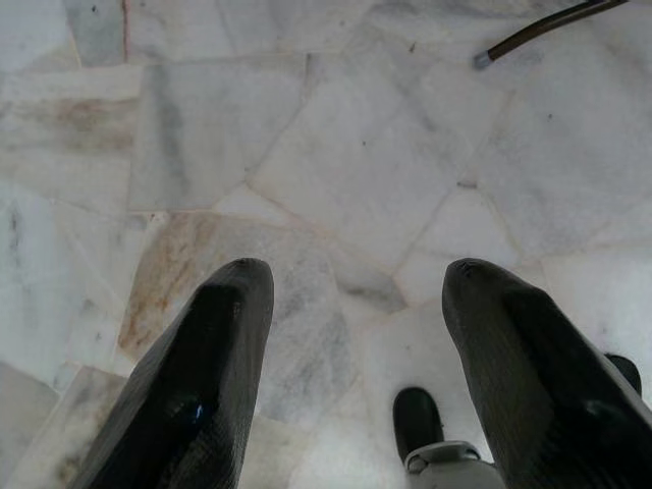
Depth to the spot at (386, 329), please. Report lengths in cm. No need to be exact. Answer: About 68cm
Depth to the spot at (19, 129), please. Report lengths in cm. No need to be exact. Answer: About 89cm
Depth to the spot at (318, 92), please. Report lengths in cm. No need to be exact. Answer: About 80cm
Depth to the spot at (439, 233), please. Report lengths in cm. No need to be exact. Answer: About 70cm
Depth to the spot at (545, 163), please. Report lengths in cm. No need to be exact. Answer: About 70cm
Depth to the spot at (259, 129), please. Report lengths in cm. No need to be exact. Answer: About 80cm
